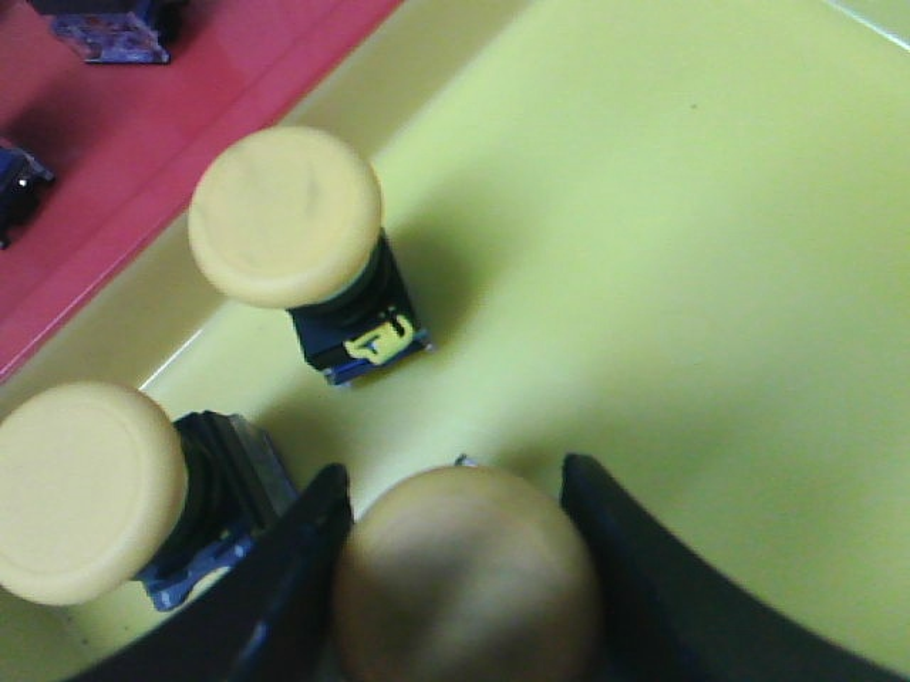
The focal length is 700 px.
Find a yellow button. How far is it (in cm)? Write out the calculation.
Position in the image: (93, 469)
Endpoints: (93, 382), (93, 597)
Span in pixels = 597 − 382 = 215 px
True span ≈ 3.7 cm
Depth = focal length × true span / span in pixels = 700 × 3.7 / 215 = 12.0 cm
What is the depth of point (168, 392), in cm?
21.0
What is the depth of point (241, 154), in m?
0.142
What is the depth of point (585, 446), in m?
0.189
